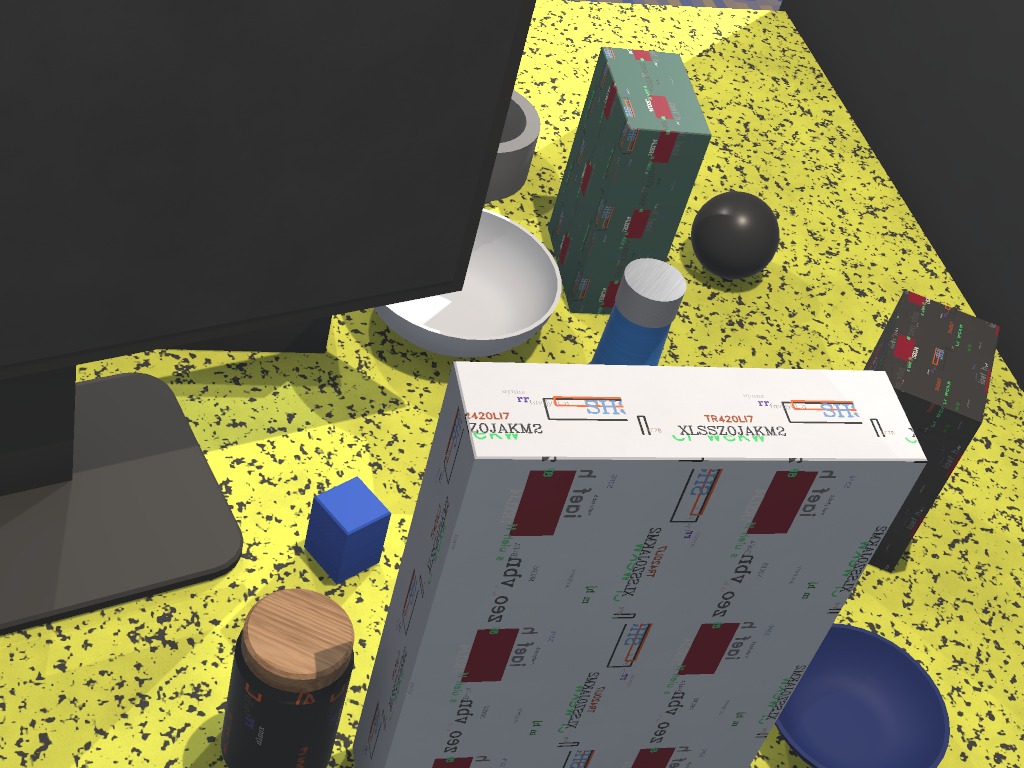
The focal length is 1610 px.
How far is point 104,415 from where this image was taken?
100.8cm

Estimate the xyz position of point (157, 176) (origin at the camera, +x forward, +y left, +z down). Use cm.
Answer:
(81.6, 18.0, -10.5)

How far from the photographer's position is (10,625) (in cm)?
88.8

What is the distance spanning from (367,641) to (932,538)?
407 mm

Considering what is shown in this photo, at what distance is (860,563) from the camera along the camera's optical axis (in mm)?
749

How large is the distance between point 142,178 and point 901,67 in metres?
0.79

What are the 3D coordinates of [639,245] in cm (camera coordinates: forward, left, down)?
(114.8, -9.1, -9.9)

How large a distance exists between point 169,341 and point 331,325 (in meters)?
0.23

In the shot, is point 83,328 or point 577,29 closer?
point 83,328

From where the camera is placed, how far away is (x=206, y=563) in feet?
3.10

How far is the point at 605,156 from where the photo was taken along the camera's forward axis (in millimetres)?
1117

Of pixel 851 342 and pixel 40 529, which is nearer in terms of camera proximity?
pixel 40 529

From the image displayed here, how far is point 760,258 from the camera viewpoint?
121.7 centimetres

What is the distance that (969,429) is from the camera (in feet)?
3.19

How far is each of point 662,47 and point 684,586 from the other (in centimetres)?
84.3

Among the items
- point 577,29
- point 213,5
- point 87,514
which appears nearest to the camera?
point 213,5

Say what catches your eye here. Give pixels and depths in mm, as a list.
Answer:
- box (626,173): 1097 mm
- jar (288,682): 787 mm

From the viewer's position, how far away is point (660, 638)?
2.507 ft
